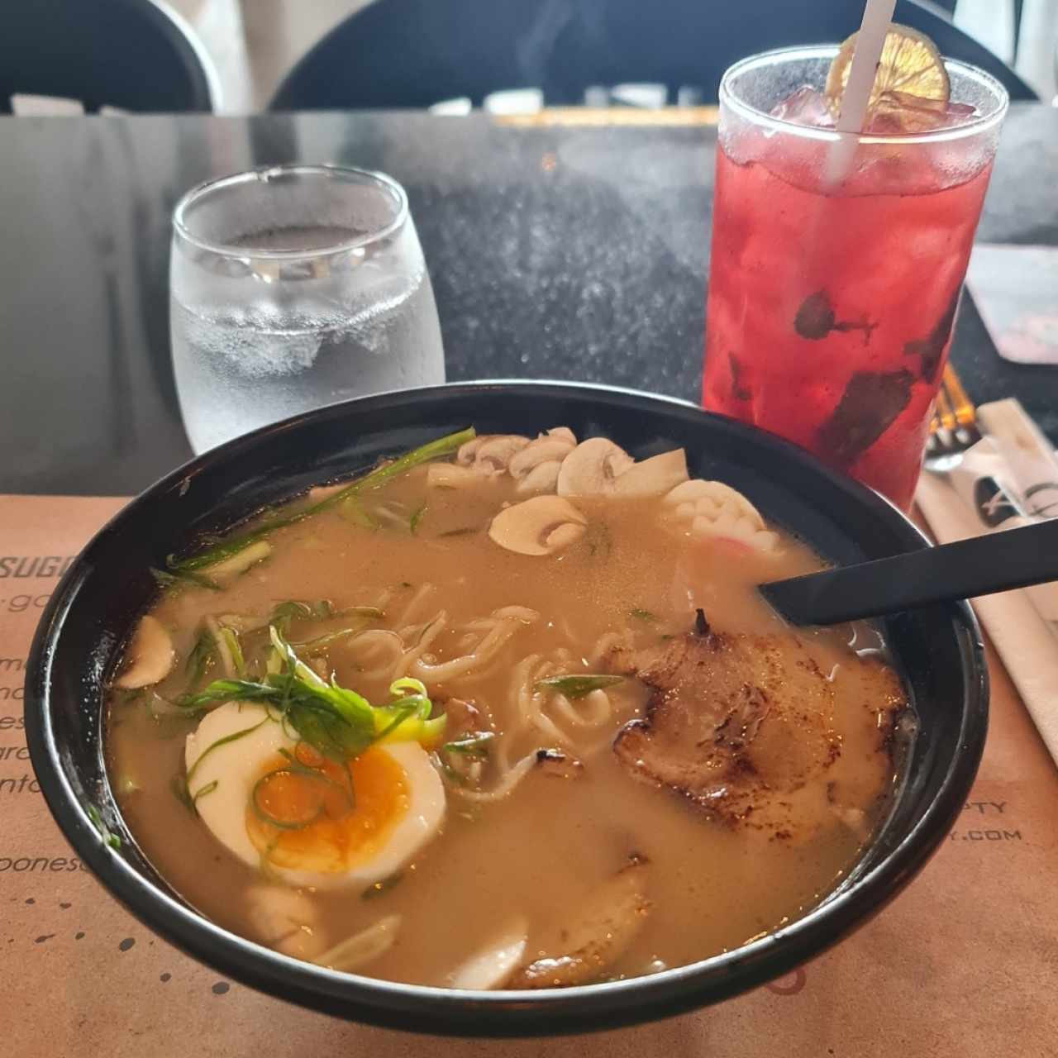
Q1. Now find how far the soft-boiled egg half @ (309, 801) is from the chopped green onion @ (314, 509). I need it in centimeters. Format: JSON
A1. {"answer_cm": 10.4}

Q2. To grasp the red iced drink @ (842, 264), what opening width is needed (centimeters)? Format: JSON
A2. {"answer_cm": 6.4}

Q3. nearer the camera? the soft-boiled egg half @ (309, 801) or the red iced drink @ (842, 264)
Format: JSON
A3. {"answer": "soft-boiled egg half"}

Q4. Which is nearest the camera out of the seared pork chashu slice @ (760, 729) and the chopped green onion @ (314, 509)? Format: JSON
A4. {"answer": "seared pork chashu slice"}

Q5. Longest visible extent of the soft-boiled egg half @ (309, 801) (centimeters)? Format: JSON
A5. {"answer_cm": 5.4}

Q6. Sanity check: how long is the seared pork chashu slice @ (760, 729) really (centimeters)? Format: JSON
A6. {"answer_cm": 6.6}

